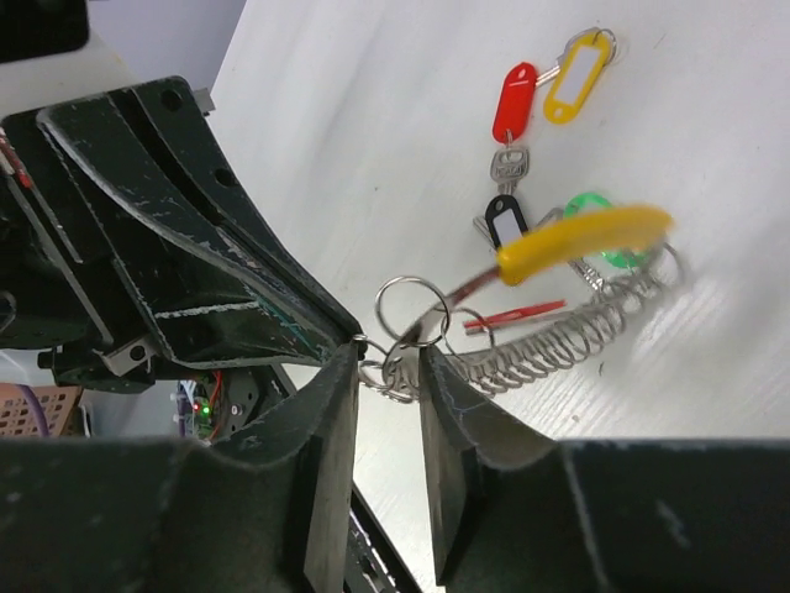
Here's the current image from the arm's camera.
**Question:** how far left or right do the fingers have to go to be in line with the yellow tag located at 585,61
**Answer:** 4.2 inches to the right

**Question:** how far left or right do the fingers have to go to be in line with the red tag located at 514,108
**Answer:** 2.9 inches to the right

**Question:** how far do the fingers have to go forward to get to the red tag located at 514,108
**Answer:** 7.2 inches

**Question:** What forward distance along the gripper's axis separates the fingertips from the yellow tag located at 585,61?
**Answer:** 7.1 inches

